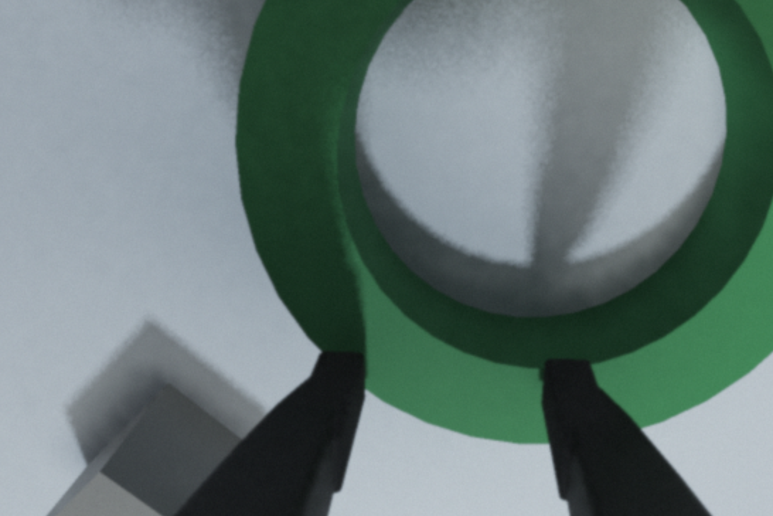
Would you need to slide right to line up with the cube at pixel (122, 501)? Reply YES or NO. NO
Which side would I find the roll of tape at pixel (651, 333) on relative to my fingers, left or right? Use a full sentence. The roll of tape at pixel (651, 333) is positioned to the gripper's right.
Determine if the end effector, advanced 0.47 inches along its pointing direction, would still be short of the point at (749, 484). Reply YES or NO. YES
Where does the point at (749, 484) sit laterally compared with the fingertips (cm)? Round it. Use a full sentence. Compared with the fingertips, the point at (749, 484) sits off to the side by 7 centimetres right.
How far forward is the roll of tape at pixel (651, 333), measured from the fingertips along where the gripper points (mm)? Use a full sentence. Looking down the gripper's axis, the fingertips are behind the roll of tape at pixel (651, 333) by 8 millimetres.
